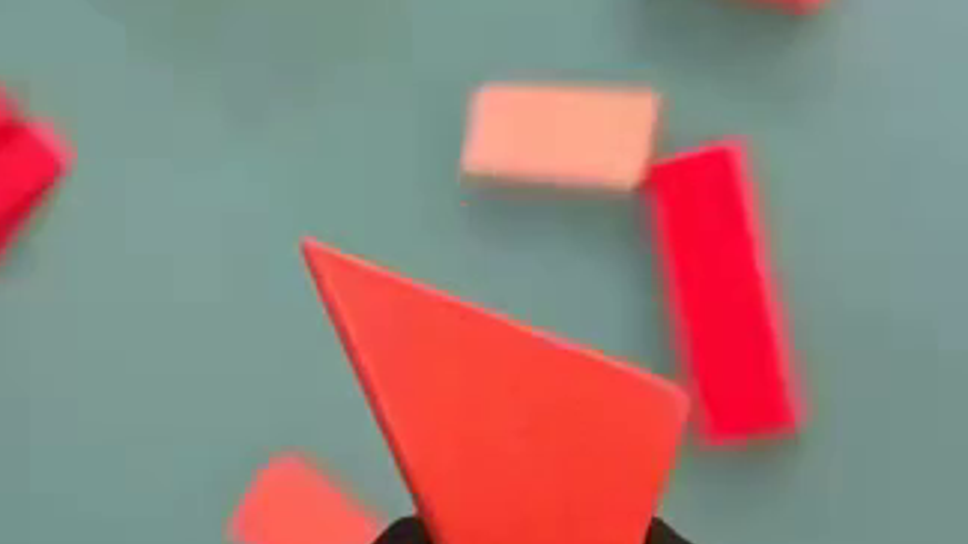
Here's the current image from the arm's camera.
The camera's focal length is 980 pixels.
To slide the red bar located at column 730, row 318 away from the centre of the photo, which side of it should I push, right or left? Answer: left
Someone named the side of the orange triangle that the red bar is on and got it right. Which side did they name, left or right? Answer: right
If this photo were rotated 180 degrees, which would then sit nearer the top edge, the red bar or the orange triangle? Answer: the orange triangle
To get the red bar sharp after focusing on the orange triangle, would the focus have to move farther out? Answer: yes
